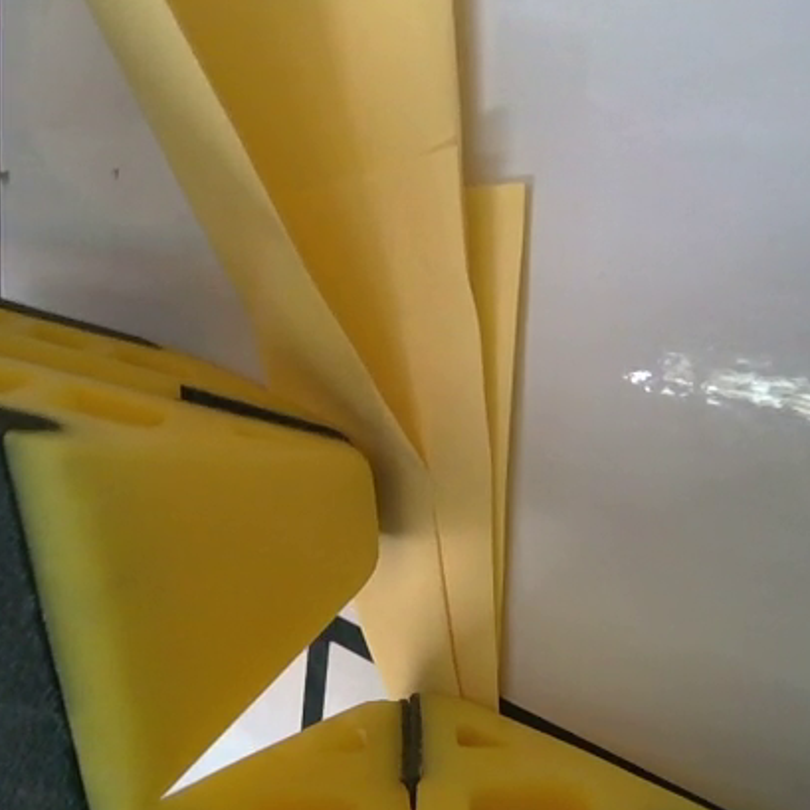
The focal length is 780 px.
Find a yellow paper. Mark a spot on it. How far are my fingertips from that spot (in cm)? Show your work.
Where the fingertips would meet: at (414, 744), depth ≈ 9.3 cm
Yellow paper: at (492, 208), depth ≈ 8.1 cm
Forward = object depth - fingertip depth = 8.1 - 9.3 = -1.2 cm
Right of the fingertips ≈ 0.8 cm
Down from the fingertips ≈ -6.0 cm
Total distance = √(forward² + right² + down²) = √((-1.2)² + 0.8² + (-6.0)²) = 6.2 cm
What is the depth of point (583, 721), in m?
0.083
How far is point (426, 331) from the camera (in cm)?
8.7
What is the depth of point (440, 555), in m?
0.090
